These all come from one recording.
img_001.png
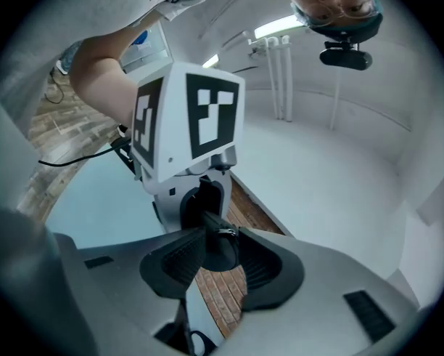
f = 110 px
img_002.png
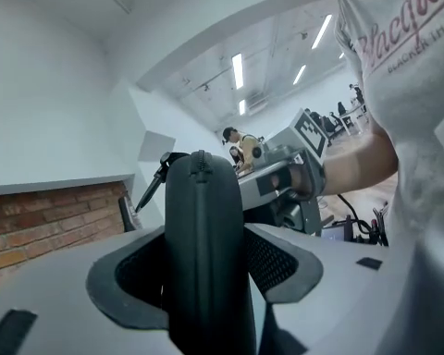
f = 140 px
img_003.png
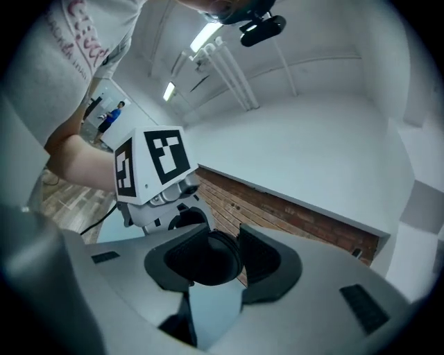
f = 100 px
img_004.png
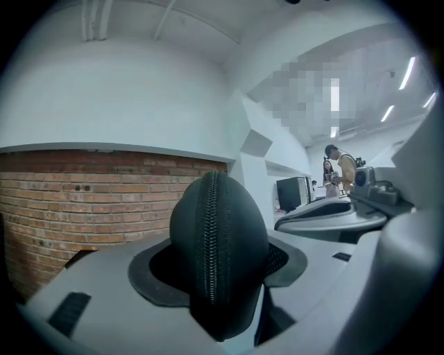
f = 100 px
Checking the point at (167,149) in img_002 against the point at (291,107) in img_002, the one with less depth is the point at (167,149) in img_002.
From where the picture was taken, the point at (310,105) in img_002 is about three hundred eighty-five centimetres away.
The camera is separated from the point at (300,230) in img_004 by eight centimetres.
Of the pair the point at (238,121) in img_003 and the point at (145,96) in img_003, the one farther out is the point at (145,96) in img_003.
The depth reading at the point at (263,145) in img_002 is eighteen centimetres.
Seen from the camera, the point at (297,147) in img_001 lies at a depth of one hundred ten centimetres.
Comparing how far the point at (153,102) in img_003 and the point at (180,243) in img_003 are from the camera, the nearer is the point at (180,243) in img_003.
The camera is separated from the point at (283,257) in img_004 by six centimetres.
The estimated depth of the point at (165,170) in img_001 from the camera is seven centimetres.
